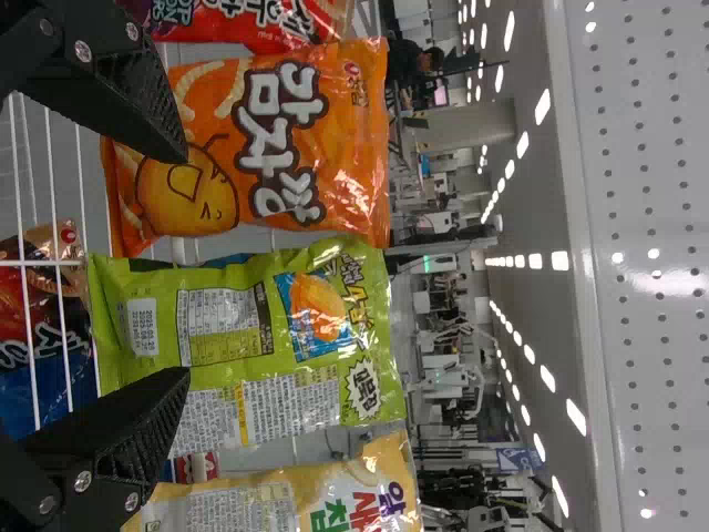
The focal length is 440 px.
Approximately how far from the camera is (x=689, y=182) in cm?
31.2

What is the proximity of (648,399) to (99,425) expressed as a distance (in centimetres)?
35.5

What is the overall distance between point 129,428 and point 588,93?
36.0 centimetres

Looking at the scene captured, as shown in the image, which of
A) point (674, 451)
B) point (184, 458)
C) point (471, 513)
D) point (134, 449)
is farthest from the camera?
point (471, 513)

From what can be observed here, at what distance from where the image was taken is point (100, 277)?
0.312 m

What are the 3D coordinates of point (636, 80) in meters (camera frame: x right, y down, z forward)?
(0.204, -0.135, 0.319)

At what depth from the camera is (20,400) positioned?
348mm

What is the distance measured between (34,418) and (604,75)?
51.1 cm

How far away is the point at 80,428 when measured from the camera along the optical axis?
0.113 meters

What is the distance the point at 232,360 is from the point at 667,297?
0.320 m

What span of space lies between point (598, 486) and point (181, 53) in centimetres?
47.3

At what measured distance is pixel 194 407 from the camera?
30.9cm

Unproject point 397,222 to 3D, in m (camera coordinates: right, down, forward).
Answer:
(0.438, -0.481, 5.098)

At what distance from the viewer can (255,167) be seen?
319 millimetres

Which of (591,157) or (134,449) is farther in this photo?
(591,157)

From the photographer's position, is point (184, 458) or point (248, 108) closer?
point (248, 108)

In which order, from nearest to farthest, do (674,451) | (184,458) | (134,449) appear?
(134,449)
(674,451)
(184,458)

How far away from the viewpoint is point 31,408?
345mm

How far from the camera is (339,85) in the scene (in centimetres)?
33.2

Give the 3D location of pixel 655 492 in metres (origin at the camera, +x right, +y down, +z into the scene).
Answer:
(0.218, 0.170, 0.319)

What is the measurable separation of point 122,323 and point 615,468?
37.7 centimetres

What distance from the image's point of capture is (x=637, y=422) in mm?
322
